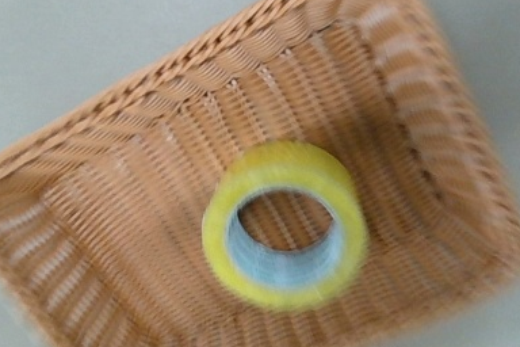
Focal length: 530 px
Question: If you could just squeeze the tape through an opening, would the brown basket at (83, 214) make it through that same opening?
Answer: no

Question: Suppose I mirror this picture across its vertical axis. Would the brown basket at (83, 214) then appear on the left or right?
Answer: right

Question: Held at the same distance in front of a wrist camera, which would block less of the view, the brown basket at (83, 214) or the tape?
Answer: the tape

